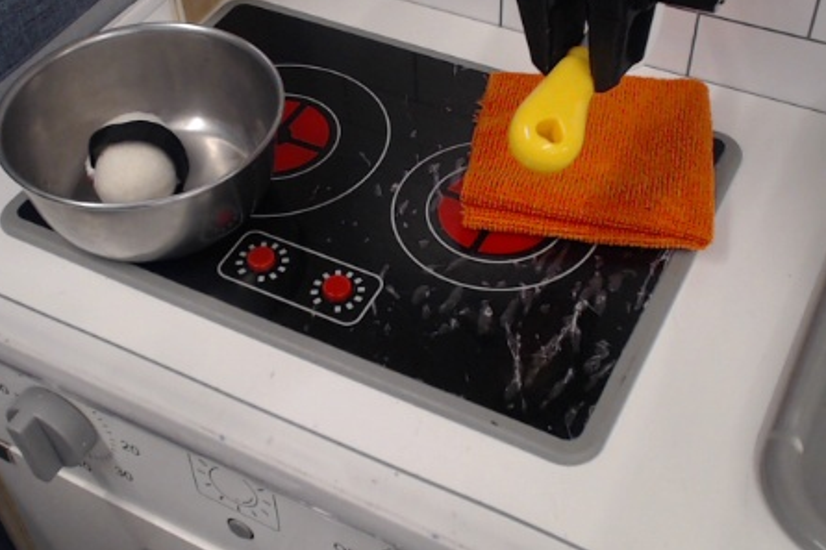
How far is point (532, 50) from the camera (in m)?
0.430
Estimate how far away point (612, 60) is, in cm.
41.0
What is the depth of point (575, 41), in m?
0.442
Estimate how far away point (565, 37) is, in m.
0.435
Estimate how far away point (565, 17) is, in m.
0.429
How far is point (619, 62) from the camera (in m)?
0.410
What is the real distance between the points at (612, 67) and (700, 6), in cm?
4.1
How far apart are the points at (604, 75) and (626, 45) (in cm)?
1.7
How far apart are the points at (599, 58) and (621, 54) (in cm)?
0.9
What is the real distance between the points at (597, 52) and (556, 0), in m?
0.026
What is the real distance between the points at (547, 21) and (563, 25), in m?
0.014
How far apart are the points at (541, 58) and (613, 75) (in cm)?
3.1
